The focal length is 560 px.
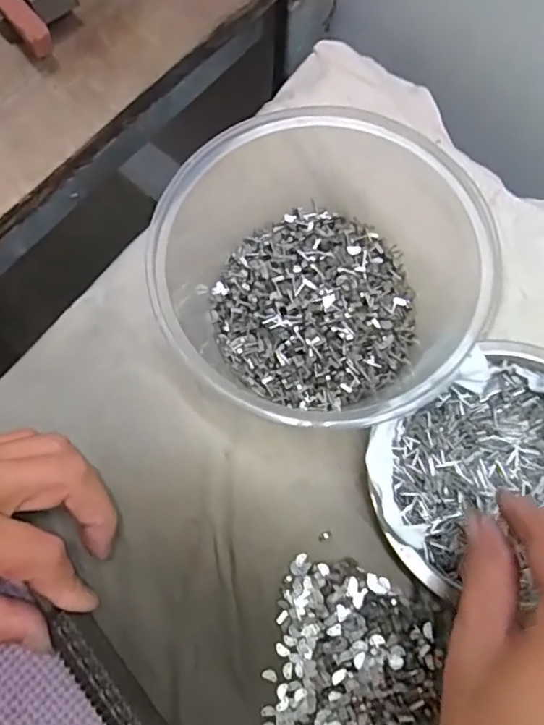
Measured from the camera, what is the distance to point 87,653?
0.784 ft

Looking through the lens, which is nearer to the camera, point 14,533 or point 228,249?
point 14,533

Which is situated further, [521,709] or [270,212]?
[270,212]

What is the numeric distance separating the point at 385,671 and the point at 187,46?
327 millimetres

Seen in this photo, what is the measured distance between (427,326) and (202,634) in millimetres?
178

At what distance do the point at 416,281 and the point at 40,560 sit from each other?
21.4cm

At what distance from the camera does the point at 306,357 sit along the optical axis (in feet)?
0.916

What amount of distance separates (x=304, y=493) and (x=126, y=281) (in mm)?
146

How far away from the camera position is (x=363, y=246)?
11.34 inches

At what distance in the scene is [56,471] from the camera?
0.231m

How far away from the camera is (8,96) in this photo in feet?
0.998

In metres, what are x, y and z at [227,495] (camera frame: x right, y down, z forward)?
(-0.021, 0.063, 0.268)

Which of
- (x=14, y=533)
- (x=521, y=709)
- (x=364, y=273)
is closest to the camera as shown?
(x=521, y=709)

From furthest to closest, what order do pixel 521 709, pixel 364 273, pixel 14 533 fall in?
pixel 364 273 > pixel 14 533 > pixel 521 709

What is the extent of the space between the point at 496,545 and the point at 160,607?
0.150 meters

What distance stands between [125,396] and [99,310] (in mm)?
51

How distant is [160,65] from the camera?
0.306m

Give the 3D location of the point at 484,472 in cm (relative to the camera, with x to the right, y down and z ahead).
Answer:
(10.0, 5.2, 26.7)

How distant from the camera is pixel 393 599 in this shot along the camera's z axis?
10.06 inches

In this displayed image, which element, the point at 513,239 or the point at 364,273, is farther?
the point at 513,239

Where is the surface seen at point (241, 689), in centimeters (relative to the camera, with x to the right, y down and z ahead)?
(-1.3, 14.2, 24.5)

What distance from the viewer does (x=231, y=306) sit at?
0.289 meters

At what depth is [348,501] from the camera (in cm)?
27.0
